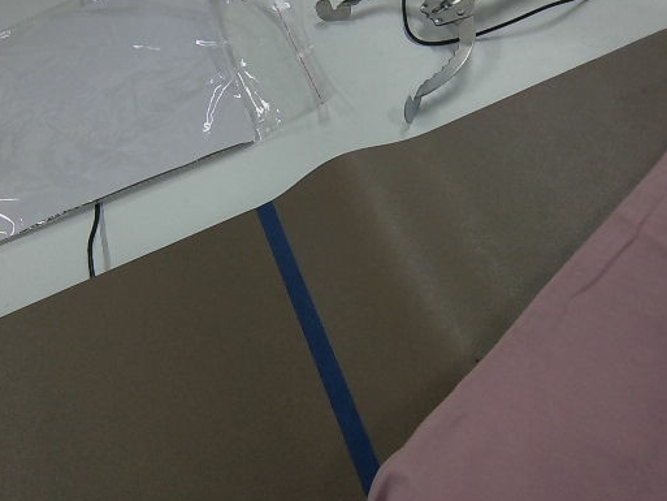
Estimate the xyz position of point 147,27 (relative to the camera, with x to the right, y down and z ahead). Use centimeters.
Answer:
(-19.2, -23.0, 62.5)

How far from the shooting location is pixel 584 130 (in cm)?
32.1

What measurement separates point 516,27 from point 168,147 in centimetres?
32.1

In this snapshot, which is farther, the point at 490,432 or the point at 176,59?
the point at 176,59

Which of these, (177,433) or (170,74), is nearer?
(177,433)

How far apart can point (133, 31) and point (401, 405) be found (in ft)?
1.716

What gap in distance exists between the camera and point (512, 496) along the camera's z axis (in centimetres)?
23.6

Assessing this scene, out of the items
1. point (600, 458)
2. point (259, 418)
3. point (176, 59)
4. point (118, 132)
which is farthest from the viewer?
point (176, 59)

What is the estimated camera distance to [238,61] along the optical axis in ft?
1.885

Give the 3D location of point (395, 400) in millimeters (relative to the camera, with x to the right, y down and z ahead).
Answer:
(27, 66, 266)

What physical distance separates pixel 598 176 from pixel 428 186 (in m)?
0.085

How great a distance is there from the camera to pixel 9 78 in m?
0.625

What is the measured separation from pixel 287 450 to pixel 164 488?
0.057 metres

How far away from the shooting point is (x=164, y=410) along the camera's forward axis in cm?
28.6

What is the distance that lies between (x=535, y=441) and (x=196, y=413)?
0.150 m

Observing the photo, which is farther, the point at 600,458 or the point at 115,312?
the point at 115,312

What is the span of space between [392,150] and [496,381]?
0.469ft

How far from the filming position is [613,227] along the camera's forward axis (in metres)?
0.288

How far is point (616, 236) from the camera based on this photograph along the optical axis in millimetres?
285

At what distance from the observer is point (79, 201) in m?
0.518

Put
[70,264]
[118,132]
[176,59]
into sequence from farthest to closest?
[176,59]
[118,132]
[70,264]

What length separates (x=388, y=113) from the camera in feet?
1.646

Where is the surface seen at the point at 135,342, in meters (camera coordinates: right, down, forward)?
(-0.101, 0.047, 0.309)
